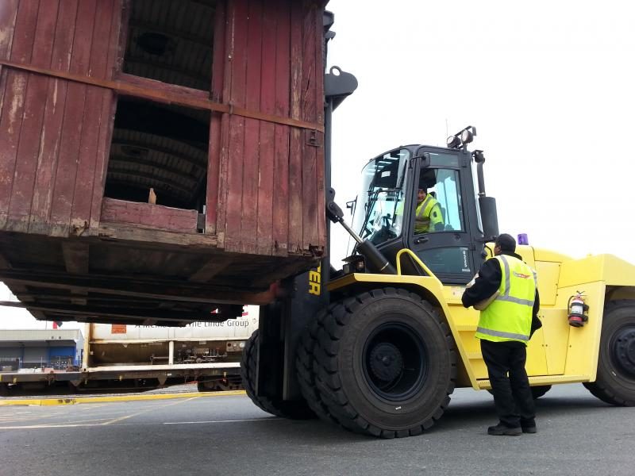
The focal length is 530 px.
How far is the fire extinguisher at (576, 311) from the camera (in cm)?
575.4
